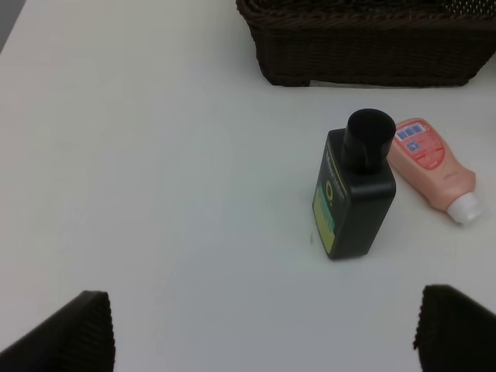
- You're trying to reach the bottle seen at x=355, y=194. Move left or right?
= right
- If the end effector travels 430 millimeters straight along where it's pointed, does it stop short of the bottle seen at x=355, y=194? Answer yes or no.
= no
